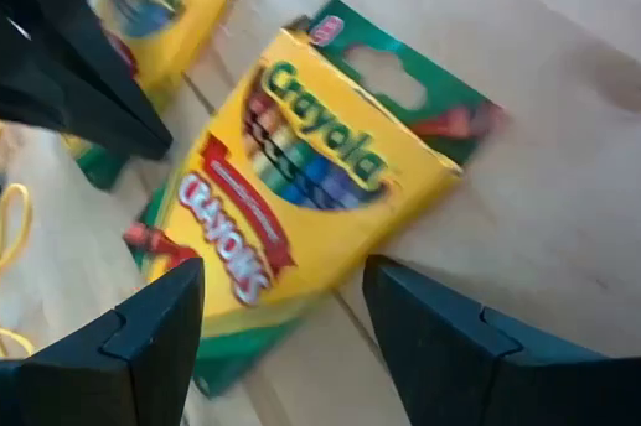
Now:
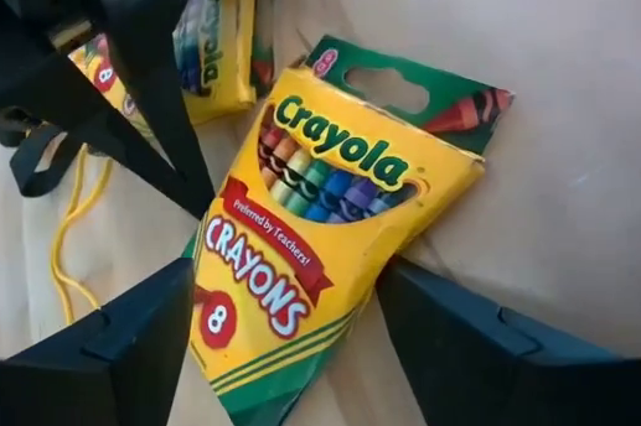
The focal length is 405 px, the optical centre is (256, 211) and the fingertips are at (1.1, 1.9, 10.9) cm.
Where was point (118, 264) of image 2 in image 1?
[48, 306]
